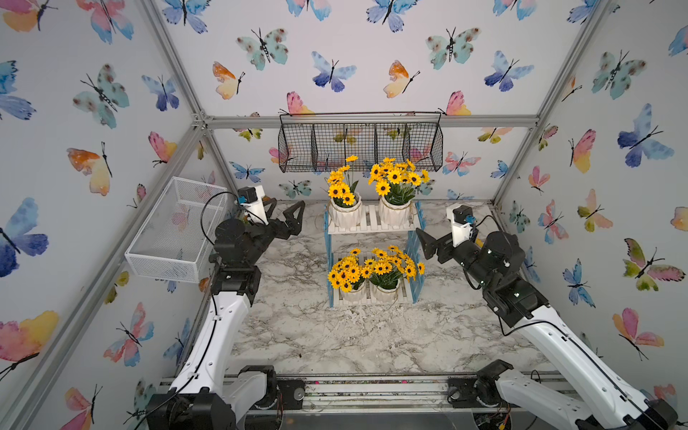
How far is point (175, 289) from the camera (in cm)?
85.1
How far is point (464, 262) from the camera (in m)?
0.590
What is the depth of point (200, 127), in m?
0.928
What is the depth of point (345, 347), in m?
0.838
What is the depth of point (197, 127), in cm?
91.7
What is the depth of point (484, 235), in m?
1.112
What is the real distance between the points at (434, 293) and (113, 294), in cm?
91.0
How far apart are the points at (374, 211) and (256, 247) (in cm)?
36.9
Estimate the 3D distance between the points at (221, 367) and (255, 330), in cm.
45.3
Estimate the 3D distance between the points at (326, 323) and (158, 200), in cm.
59.1
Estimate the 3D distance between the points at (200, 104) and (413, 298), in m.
0.979
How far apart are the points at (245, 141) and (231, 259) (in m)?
0.648
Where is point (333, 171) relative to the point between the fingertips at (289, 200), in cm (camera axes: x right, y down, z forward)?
11.6, -7.9, 0.7
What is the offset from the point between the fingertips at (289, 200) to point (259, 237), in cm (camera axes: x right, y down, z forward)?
-4.5, 9.3, -9.5
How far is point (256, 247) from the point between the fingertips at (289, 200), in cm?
16.2
